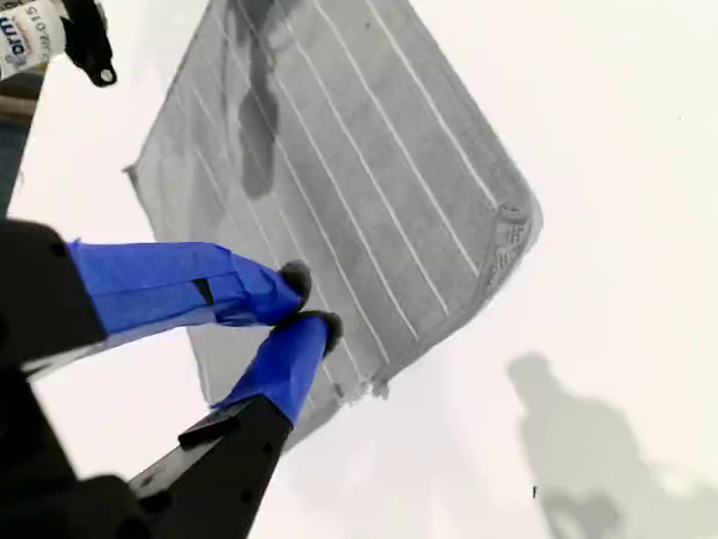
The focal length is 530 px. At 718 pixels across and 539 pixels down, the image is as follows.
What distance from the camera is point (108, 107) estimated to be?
0.531 meters

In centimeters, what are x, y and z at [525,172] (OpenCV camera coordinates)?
(6.9, -4.1, 22.2)

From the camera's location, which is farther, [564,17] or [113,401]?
[113,401]

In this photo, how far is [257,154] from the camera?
1.153ft

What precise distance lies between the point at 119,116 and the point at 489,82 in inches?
16.04

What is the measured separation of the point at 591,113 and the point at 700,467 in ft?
0.429

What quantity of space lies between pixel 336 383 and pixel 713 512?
0.590ft

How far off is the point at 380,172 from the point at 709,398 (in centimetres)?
17.1

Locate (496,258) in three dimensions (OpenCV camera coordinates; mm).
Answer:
(60, -5, 229)

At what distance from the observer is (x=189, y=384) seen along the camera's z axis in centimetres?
38.0

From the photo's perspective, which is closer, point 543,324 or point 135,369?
point 543,324

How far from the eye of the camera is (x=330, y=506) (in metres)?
0.300

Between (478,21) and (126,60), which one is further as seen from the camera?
(126,60)

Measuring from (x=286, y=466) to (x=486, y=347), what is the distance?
6.54 inches

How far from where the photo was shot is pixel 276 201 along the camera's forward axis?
337mm

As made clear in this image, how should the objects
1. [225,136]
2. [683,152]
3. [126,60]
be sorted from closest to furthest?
[683,152]
[225,136]
[126,60]

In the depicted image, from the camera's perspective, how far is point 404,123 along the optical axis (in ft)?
0.866

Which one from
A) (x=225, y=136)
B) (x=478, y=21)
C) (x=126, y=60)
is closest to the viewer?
(x=478, y=21)

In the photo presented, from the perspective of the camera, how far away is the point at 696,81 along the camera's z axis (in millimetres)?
178

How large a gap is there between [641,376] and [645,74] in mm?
108

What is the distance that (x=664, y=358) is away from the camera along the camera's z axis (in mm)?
187

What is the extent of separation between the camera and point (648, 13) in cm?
18.7

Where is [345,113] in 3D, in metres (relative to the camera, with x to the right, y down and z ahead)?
(-0.007, -0.086, 0.293)
